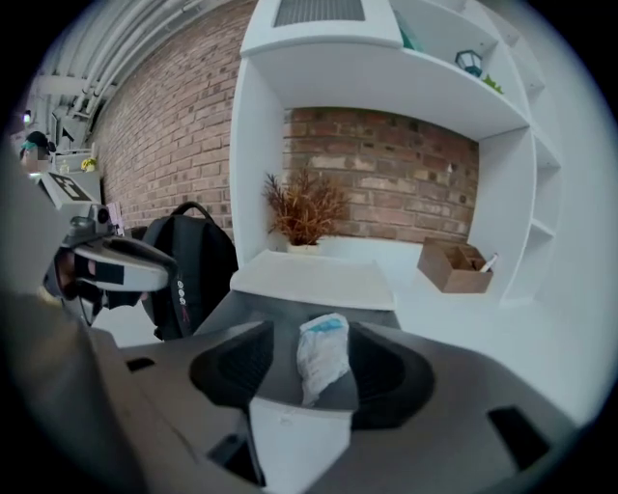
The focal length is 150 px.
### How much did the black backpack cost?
I can't tell from the photo.

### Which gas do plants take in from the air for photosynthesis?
Carbon dioxide

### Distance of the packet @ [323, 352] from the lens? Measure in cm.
roughly 14.1 cm

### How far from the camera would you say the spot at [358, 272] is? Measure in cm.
roughly 25.4 cm

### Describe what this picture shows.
A gripper holds a crumpled white and blue item in front of a white shelf unit with a dried reddish-brown plant and a brown box, with a black backpack and a brick wall to the left.

